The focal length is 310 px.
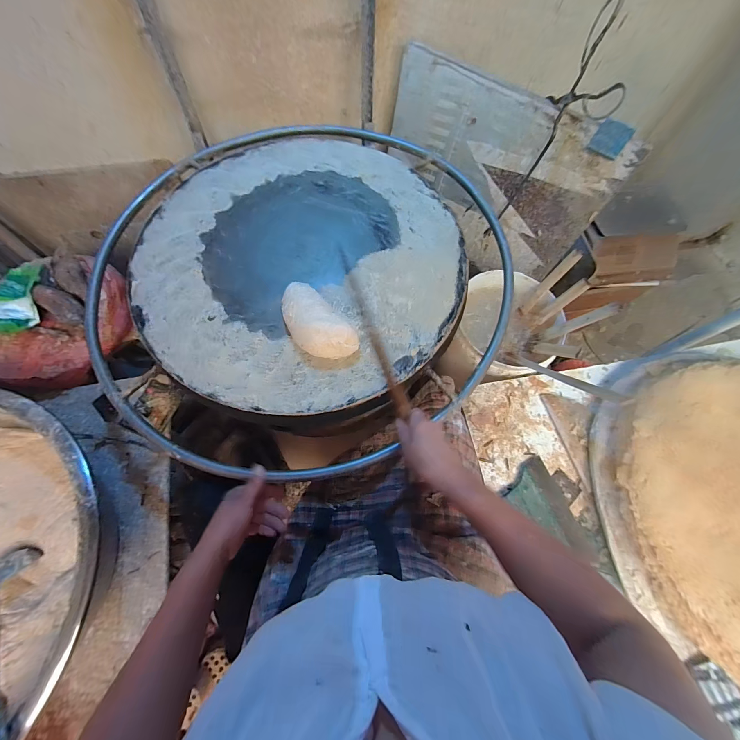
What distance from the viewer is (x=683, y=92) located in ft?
3.23

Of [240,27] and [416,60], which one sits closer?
[240,27]

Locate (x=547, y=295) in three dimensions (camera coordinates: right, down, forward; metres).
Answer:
(0.460, -0.193, 0.806)

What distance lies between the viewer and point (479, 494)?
0.39 metres

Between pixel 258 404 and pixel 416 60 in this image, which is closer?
pixel 258 404

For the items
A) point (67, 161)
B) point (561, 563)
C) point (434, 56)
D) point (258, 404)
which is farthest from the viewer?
point (67, 161)

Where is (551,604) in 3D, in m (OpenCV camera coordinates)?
(0.185, 0.239, 0.318)

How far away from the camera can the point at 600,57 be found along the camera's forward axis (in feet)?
2.91

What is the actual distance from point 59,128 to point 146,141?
0.18 m

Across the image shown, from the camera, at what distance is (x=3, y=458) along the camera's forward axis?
57.7cm

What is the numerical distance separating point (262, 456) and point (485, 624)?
106.6 cm

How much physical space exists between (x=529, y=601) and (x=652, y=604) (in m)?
0.44

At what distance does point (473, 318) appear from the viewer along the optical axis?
33.43 inches

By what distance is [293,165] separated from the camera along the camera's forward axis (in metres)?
0.69

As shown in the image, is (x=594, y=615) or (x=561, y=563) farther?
(x=561, y=563)

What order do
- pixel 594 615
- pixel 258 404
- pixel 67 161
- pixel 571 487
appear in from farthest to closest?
pixel 67 161 → pixel 571 487 → pixel 258 404 → pixel 594 615

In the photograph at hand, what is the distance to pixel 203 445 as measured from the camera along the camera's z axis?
128.0 cm

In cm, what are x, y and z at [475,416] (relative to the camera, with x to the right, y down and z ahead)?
(23.4, 10.3, 68.8)

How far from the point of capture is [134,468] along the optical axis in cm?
65.0

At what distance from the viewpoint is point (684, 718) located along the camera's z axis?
0.791ft

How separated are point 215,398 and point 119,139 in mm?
828

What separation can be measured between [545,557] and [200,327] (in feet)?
1.96

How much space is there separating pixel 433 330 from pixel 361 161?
0.45 m
